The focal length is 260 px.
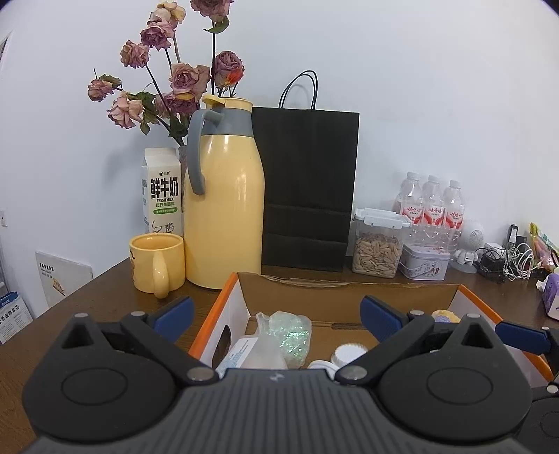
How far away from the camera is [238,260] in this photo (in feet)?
1.38

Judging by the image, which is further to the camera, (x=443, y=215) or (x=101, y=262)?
(x=101, y=262)

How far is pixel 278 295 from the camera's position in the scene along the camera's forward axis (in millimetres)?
331

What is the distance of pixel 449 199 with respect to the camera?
1.821 feet

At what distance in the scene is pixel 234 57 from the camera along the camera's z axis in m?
0.40

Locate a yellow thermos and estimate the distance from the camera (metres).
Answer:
[224, 210], 0.389 metres

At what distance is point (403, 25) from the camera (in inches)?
18.51

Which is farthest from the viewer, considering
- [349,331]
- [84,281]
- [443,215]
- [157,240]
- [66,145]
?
[84,281]

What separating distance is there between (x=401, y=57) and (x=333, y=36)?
18.4cm

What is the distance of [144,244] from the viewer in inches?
16.35

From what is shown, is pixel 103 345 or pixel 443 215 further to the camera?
pixel 443 215

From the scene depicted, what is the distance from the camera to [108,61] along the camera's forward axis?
0.57m

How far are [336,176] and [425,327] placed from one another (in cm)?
44.4

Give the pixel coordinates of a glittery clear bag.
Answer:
(290,332)

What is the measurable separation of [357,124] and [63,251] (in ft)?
3.54

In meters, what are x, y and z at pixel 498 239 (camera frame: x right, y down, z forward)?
(0.671, 0.017, 0.585)

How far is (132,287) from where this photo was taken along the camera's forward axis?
39.0 cm

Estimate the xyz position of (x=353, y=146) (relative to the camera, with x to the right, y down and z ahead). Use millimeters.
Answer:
(145, -170, 472)

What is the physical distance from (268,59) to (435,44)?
467 mm
